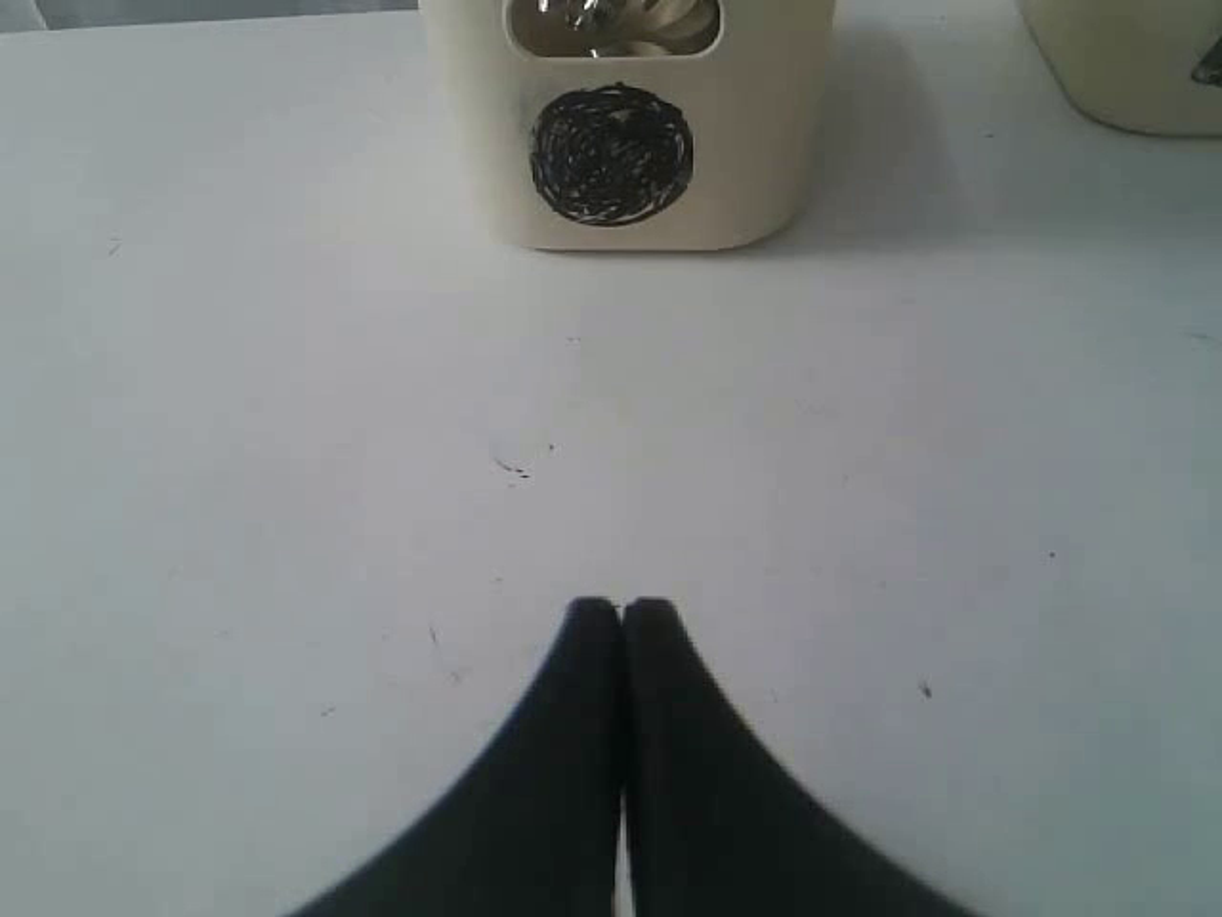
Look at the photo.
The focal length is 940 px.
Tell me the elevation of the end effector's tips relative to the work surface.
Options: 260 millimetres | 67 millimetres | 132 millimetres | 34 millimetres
132 millimetres
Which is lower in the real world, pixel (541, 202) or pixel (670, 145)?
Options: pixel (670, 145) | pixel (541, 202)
pixel (541, 202)
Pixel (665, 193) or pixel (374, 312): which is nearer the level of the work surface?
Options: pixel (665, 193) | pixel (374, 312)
pixel (374, 312)
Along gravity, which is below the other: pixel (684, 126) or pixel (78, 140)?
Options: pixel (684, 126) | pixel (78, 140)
pixel (78, 140)
